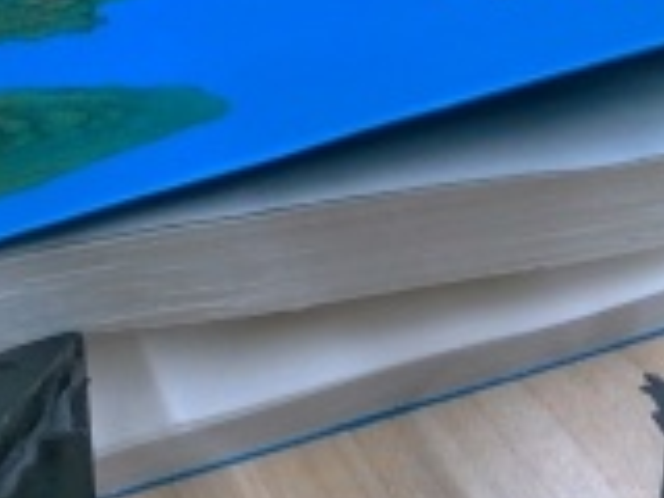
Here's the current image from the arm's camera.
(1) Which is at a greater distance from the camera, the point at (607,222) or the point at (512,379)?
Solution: The point at (512,379)
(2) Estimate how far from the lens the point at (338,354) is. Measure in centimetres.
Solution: 13 centimetres
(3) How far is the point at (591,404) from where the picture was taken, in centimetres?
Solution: 14 centimetres
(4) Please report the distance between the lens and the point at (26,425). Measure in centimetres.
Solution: 8 centimetres
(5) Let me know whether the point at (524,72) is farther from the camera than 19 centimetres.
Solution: No
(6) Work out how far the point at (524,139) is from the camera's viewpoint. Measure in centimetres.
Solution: 9 centimetres
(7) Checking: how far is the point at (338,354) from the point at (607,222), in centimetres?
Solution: 4 centimetres
